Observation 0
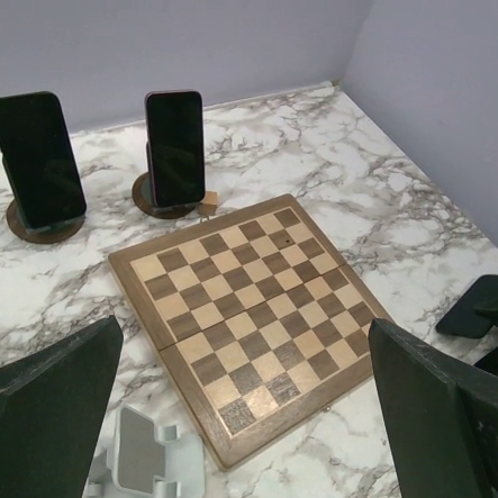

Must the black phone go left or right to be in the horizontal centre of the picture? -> right
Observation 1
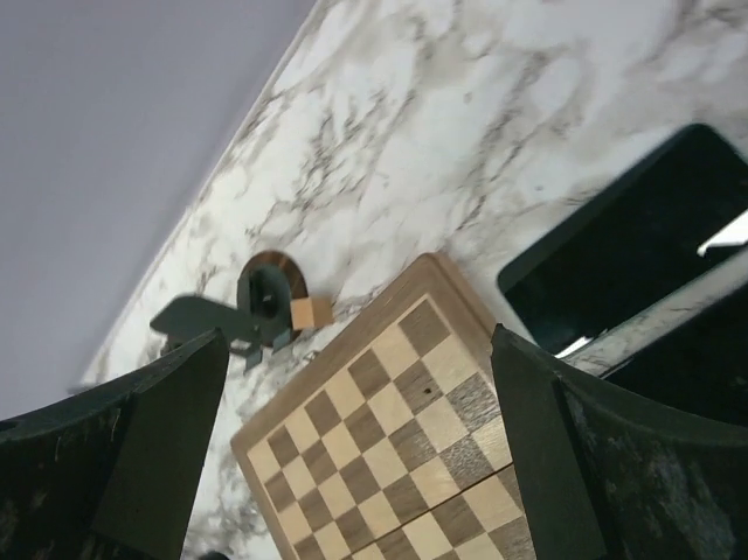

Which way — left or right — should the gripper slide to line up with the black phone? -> right
